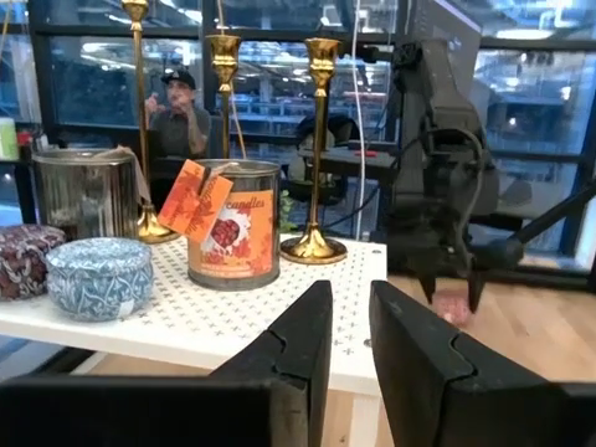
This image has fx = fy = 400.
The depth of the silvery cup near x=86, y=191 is 0.318 m.
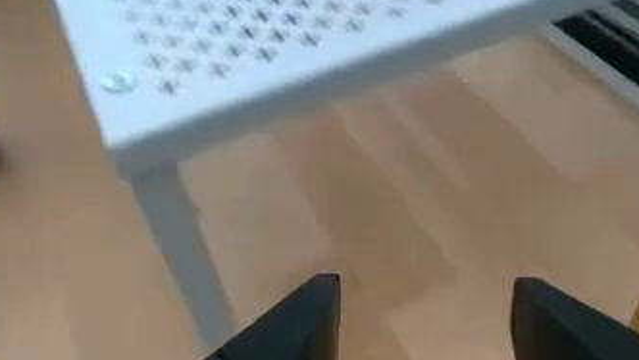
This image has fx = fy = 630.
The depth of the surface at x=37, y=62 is 0.499 m.
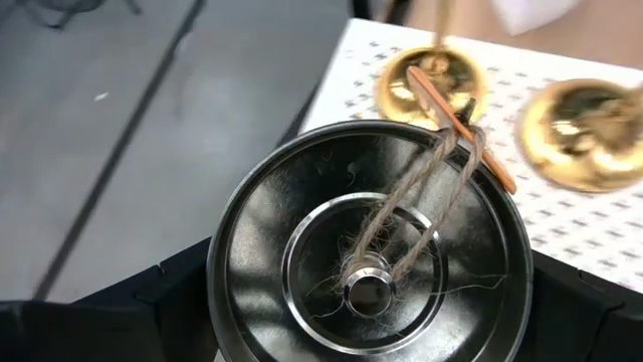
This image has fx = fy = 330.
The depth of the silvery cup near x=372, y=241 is 0.085 m.
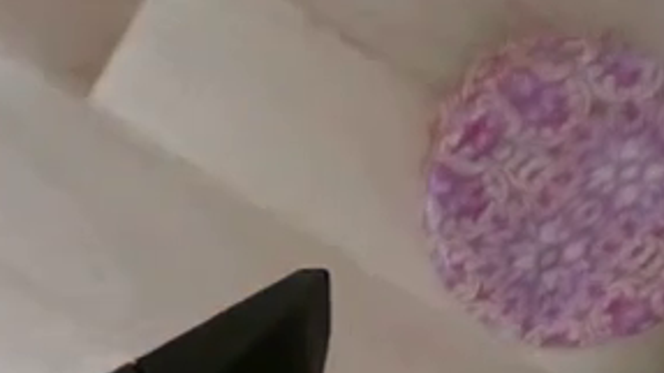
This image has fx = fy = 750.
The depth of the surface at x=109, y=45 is 0.172 m.
